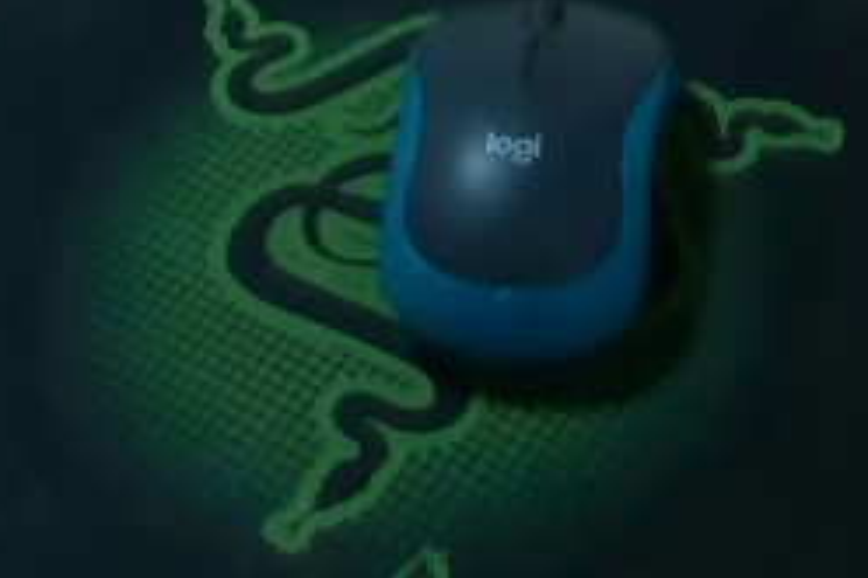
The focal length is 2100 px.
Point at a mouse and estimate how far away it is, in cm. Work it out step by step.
Position in the image: (533, 99)
Endpoints: (393, 159), (653, 196)
Size in the image = √((653 − 393)² + (196 − 159)²) = 263 px
Actual size ≈ 5.3 cm
Depth = focal length × actual size ÷ size in the image = 2100 × 5.3 ÷ 263 = 42.3 cm
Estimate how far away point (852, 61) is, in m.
0.47
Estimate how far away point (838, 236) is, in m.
0.44
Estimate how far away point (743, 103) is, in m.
0.47
